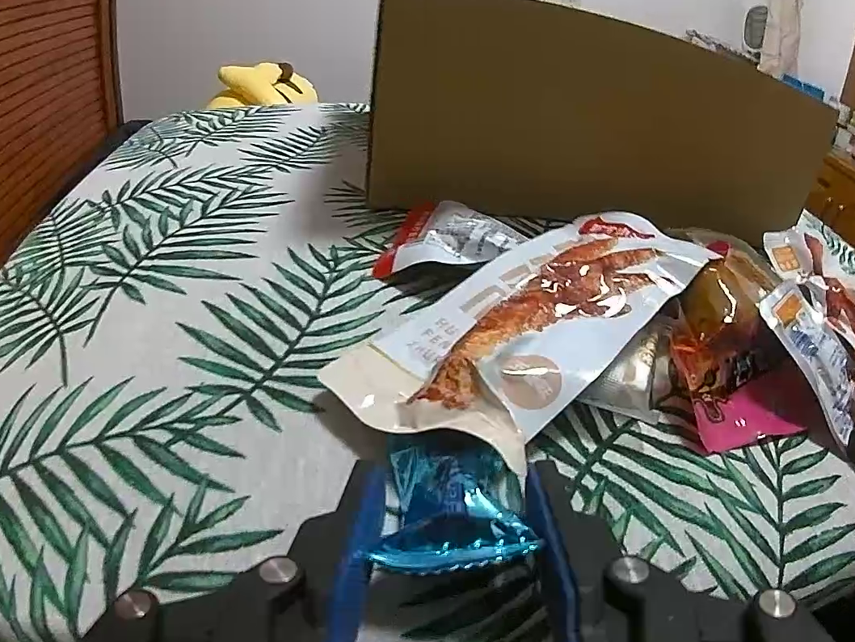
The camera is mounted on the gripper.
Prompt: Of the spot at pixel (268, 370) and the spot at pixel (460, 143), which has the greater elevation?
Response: The spot at pixel (460, 143)

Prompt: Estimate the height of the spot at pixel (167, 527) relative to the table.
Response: 0.0 centimeters

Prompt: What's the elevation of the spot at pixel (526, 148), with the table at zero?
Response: 4.3 centimeters

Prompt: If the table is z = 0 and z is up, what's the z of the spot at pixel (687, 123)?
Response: 7.6 centimeters

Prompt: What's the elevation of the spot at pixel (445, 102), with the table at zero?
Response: 6.3 centimeters

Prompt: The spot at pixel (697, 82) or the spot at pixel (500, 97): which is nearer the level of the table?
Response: The spot at pixel (500, 97)

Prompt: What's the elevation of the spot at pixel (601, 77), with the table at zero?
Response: 8.9 centimeters

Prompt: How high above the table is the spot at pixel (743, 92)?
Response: 10.5 centimeters

